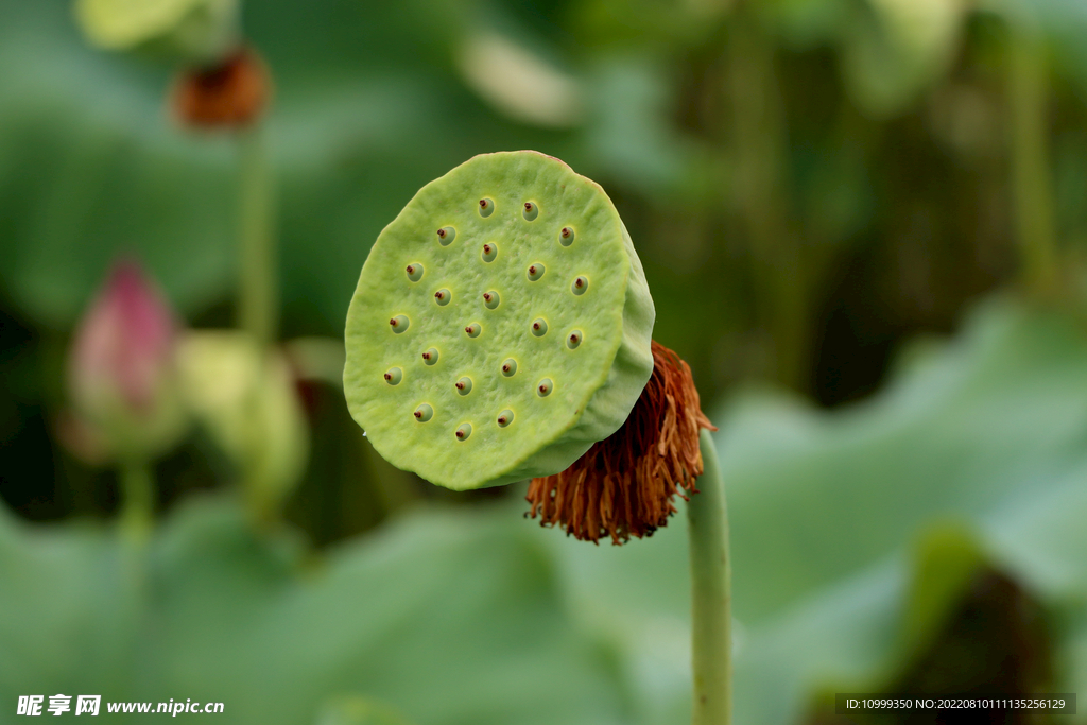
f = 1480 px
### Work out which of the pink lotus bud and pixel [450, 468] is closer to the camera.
pixel [450, 468]

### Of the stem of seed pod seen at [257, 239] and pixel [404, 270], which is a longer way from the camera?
stem of seed pod seen at [257, 239]

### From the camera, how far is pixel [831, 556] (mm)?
847

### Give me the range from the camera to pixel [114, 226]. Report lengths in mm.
1077

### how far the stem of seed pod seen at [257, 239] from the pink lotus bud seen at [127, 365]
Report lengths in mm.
92

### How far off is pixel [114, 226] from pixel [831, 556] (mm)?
570

